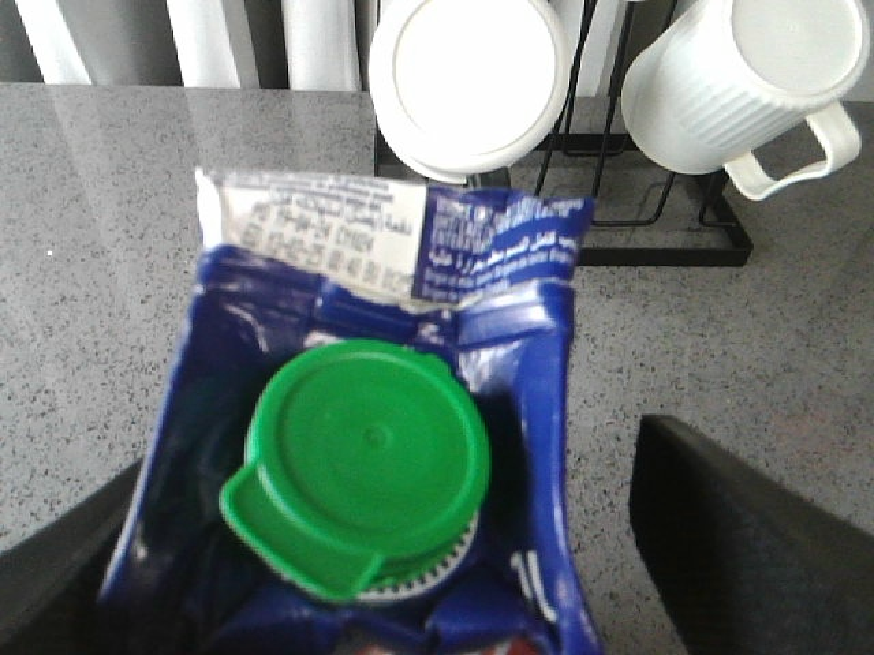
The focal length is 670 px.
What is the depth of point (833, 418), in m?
0.333
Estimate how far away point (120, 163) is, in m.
0.455
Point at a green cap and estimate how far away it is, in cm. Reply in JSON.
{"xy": [365, 460], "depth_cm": 8.2}
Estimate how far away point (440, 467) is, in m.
0.084
